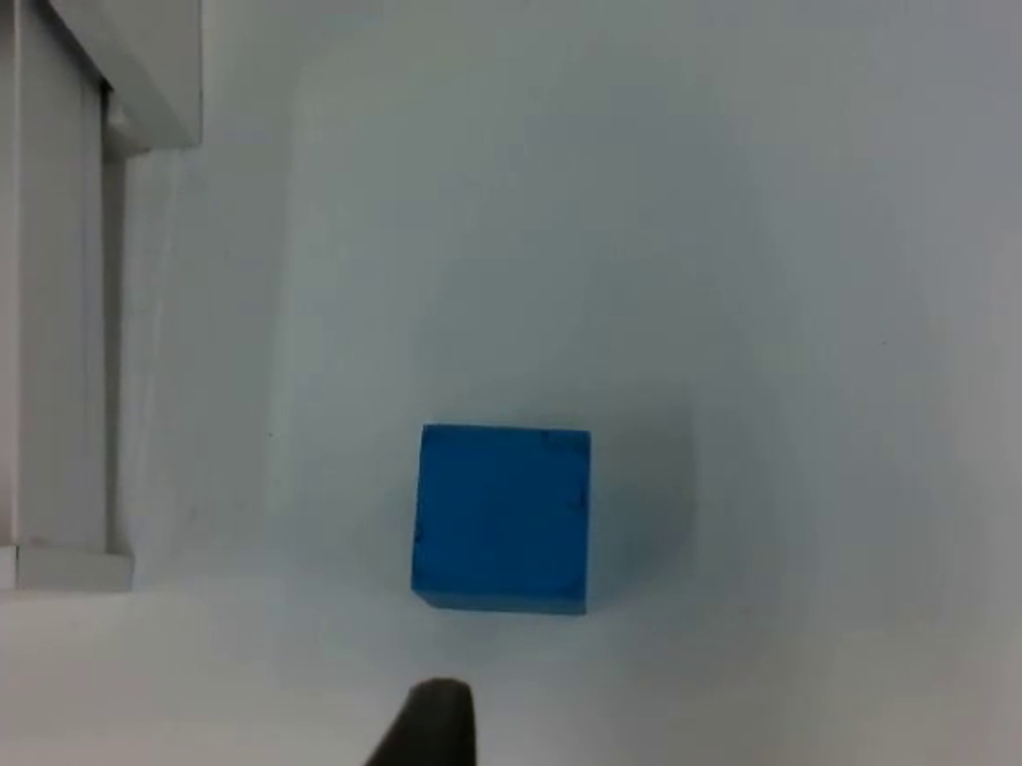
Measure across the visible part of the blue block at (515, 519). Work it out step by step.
Actual span ≈ 5.0 cm
Edge pixels: (415, 515), (588, 522)
Span in pixels = sqrt((588 - 415)^2 + (522 - 515)^2) = 173 px
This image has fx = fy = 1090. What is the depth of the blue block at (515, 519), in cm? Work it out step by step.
Depth = focal length * actual span / span in pixels = 1090 * 5.0 / 173 = 31.5 cm
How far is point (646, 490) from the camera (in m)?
0.36
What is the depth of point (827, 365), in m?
0.37
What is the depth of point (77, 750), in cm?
35.4
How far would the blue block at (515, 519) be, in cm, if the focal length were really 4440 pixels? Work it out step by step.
Depth = focal length * actual span / span in pixels = 4440 * 5.0 / 173 = 128.3 cm
